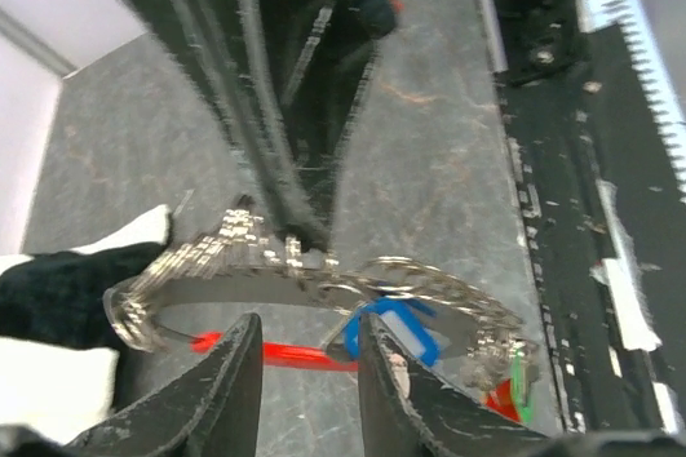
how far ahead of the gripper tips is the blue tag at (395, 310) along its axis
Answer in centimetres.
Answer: 1.2 cm
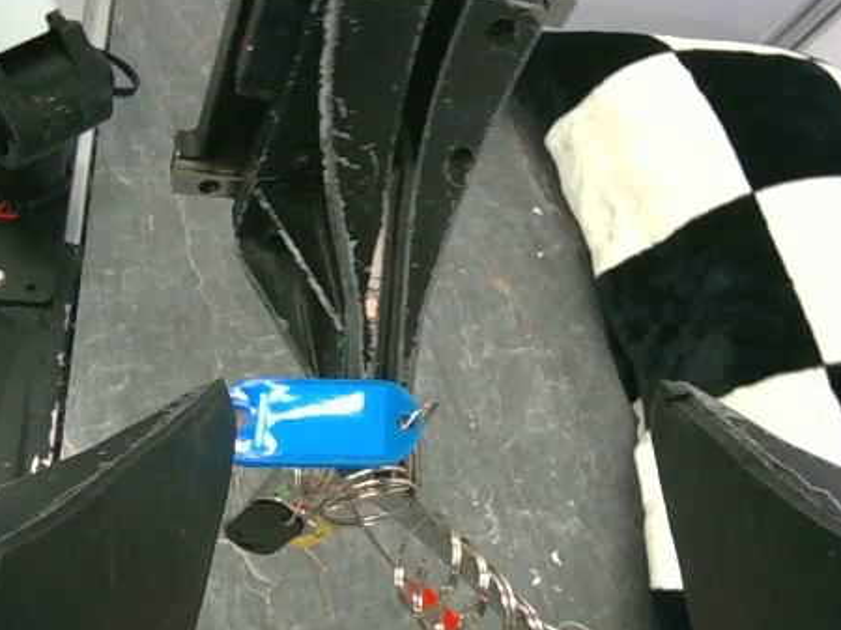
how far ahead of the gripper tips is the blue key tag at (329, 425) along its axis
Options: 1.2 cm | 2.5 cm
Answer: 1.2 cm
